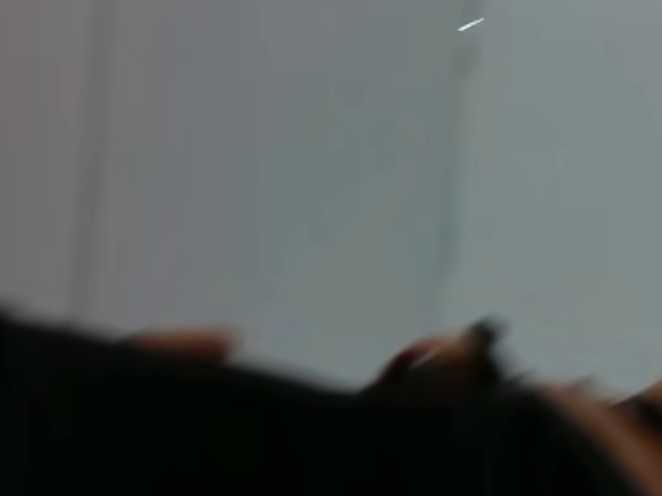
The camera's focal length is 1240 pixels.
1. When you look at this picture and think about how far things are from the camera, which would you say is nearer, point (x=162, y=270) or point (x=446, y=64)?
Point (x=162, y=270)
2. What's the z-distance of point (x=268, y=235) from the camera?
79 cm
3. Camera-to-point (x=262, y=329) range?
79 cm
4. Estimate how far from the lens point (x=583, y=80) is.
89 cm
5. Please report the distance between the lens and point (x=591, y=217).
89 cm
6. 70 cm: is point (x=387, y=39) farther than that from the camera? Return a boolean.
True
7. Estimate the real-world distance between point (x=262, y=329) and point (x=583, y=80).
30 cm
